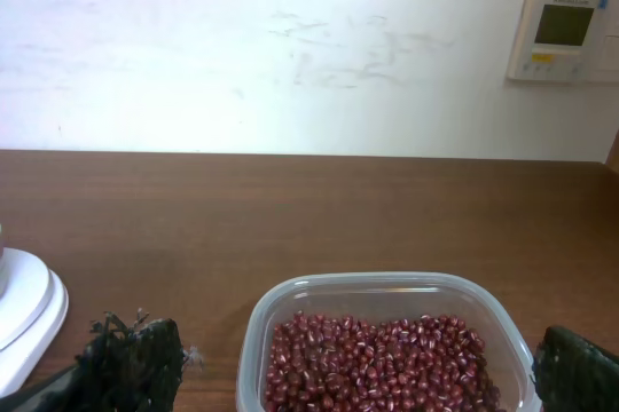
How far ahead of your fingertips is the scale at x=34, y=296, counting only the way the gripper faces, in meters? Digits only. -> 0.141
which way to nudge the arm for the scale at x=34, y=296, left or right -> left
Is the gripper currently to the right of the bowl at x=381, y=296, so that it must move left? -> Nope
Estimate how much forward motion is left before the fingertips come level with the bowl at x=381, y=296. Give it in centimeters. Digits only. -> 13.8
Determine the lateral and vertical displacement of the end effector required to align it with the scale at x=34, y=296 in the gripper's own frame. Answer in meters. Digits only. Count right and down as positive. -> [-0.238, 0.100]
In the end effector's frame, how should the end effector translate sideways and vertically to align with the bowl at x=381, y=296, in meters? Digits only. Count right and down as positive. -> [0.011, 0.095]
